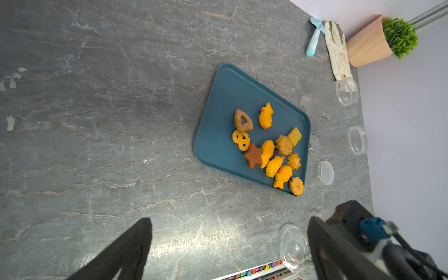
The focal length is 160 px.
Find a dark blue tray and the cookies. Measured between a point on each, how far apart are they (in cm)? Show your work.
Dark blue tray: at (223, 102), depth ≈ 33.6 cm
Cookies: at (266, 149), depth ≈ 35.3 cm
Offset across the image ≈ 13.7 cm
Depth offset = 35.3 − 33.6 = 1.7 cm
Total distance = √(offset across the image² + depth offset²) = √(13.7² + 1.7²) = 13.8 cm
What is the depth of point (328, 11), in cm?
54.5
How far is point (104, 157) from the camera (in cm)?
23.4
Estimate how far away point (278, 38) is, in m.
0.453
